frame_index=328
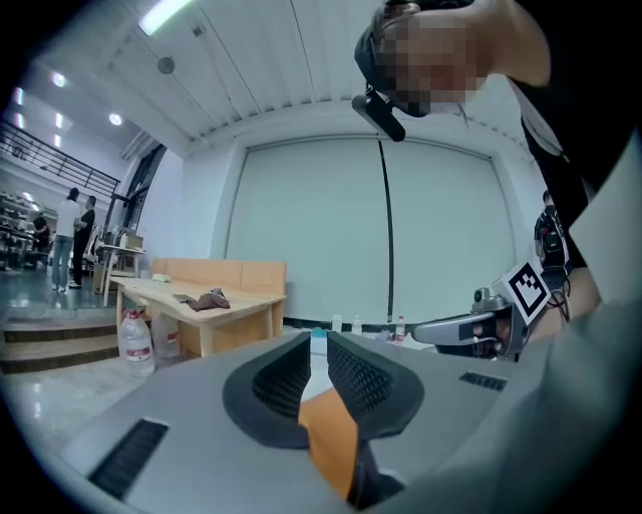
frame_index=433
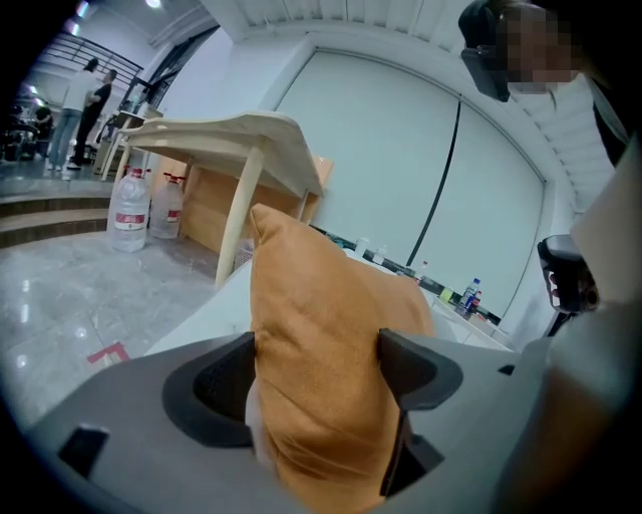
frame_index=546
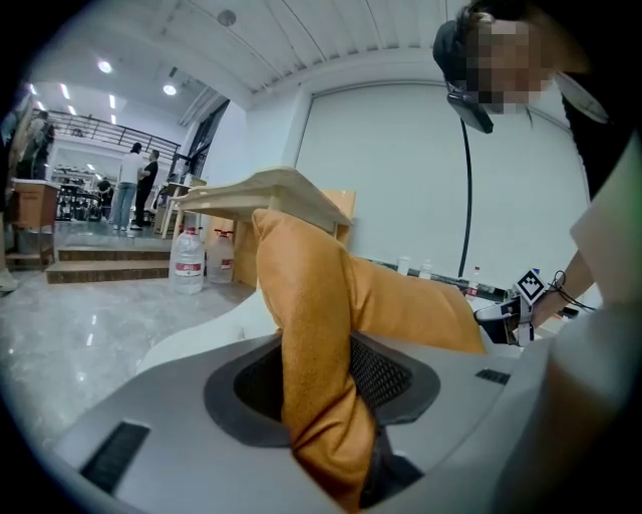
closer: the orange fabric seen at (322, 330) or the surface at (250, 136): The orange fabric seen at (322, 330)
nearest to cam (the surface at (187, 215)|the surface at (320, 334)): The surface at (320, 334)
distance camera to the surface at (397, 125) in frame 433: 3 feet
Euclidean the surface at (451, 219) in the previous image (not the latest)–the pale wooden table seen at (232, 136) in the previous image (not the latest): 5 feet
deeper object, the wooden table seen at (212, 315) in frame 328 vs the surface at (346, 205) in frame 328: The surface at (346, 205) in frame 328
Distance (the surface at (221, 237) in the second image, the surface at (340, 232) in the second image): 3 feet
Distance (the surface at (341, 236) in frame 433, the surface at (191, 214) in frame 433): 5 feet
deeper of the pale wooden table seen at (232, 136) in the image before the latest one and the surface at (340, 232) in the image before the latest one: The surface at (340, 232) in the image before the latest one
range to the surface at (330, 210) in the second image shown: 4 feet
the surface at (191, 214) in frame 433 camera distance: 4 feet
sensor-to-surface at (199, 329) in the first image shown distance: 4 feet
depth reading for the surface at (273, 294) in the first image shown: 4 feet
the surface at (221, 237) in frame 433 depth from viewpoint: 4 feet
